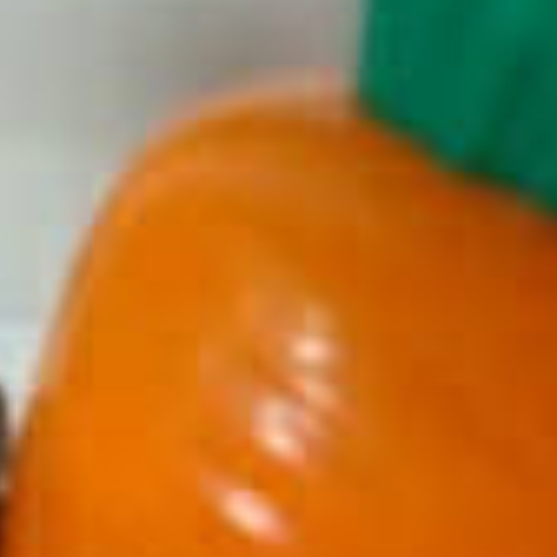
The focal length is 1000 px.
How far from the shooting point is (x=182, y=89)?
3.05 inches

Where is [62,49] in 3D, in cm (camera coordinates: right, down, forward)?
(-1.6, -1.7, 7.6)

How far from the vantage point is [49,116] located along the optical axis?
7.9 cm

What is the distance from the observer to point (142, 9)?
75 millimetres

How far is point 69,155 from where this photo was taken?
3.15 inches

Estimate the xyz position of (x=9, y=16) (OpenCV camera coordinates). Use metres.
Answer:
(-0.019, -0.019, 0.075)

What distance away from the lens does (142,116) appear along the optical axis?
3.09 inches

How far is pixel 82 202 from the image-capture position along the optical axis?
8.2 cm

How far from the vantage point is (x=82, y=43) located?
2.99 inches

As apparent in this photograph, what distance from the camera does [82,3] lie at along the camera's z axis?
7.4 centimetres

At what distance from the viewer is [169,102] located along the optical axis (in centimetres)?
7.8

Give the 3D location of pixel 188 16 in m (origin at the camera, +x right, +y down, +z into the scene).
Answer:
(-0.006, -0.019, 0.075)
